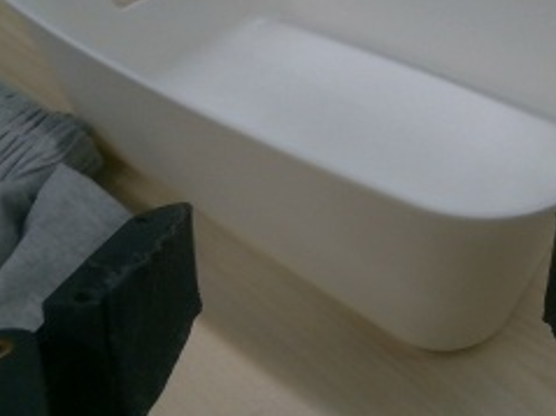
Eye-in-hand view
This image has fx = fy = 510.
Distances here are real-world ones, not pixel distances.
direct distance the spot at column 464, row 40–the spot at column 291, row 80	11.1 centimeters
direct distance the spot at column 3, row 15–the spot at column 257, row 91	24.4 centimeters
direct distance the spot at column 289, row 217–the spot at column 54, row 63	14.7 centimeters
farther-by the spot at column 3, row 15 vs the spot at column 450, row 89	11.9 centimeters
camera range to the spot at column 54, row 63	24.9 centimeters
